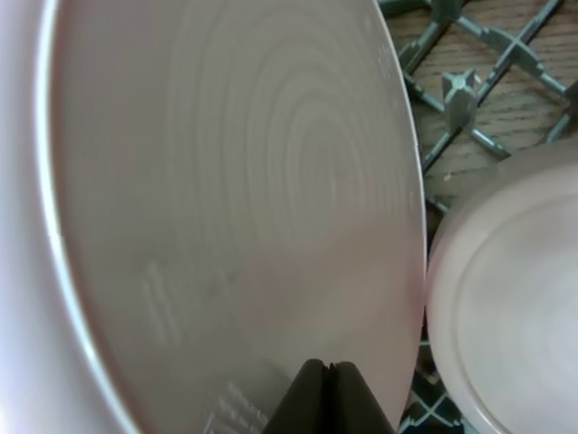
Point (420, 91) has a depth from the camera of 0.220 metres.
The camera sees point (523, 99) at a depth of 0.205 metres.
From the viewpoint of this photo, point (434, 14) is 0.214 metres away.
